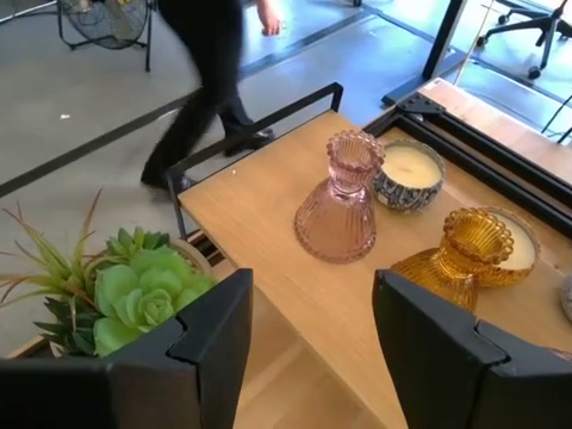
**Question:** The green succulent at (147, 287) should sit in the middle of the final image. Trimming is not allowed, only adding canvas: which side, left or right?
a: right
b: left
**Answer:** b: left

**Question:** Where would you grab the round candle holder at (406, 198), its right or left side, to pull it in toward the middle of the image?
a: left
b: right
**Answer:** a: left

